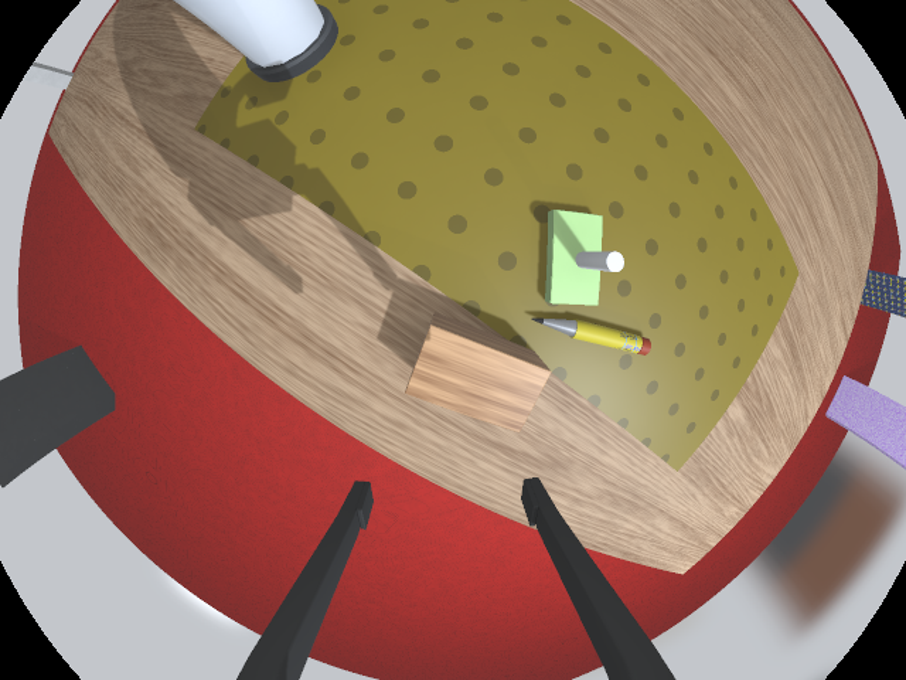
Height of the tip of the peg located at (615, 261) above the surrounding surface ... 2 inches
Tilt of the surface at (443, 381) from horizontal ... 0°
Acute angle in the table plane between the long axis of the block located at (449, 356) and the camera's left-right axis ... 22°
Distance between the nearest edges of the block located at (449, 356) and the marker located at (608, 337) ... 1 inch
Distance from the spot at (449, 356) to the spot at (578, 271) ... 5 inches
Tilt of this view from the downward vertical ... 15°
